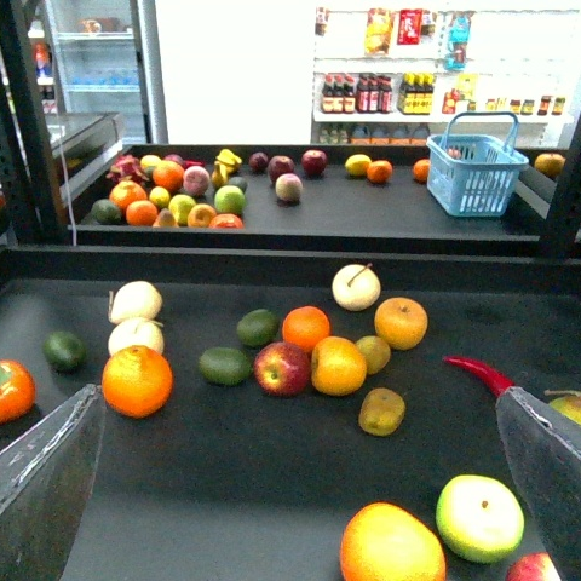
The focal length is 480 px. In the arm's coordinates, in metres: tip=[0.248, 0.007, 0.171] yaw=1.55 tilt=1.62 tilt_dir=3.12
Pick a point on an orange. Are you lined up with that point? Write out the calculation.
Orange: at (387, 544)
Where the gripper would land if lowered straight down: below the image
Gap right in the image: about 0.102 m
Gap up in the image: about 0.209 m
Image right, in the arm's axes = (cos(yaw), sin(yaw)) = (cos(1.55), sin(1.55)) = (0.021, 1.000)
Image up, in the arm's axes = (-sin(yaw), cos(yaw)) = (-1.000, 0.021)
Move = gap right * image right + gap up * image up = 0.102 * (0.021, 1.000) + 0.209 * (-1.000, 0.021) = (-0.207, 0.106) m
Target = tip + move = (0.248, 0.007) + (-0.207, 0.106) = (0.041, 0.113) m
Length of the move = sqrt((-0.207)^2 + 0.106^2) = 0.233 m
Lined up (within 0.02 m)? 0.233 >= 0.02, so no
